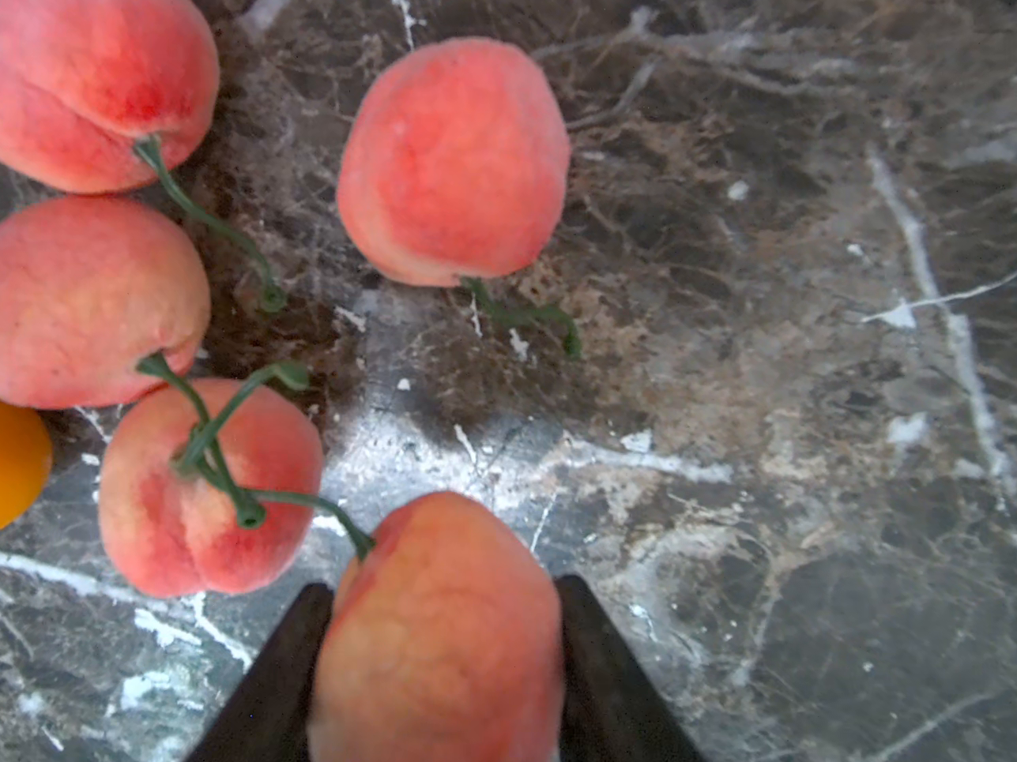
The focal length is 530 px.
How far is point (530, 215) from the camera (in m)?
0.084
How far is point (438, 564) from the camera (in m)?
0.075
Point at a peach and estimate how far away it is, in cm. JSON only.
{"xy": [438, 672], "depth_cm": 6.6}
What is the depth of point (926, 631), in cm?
13.7
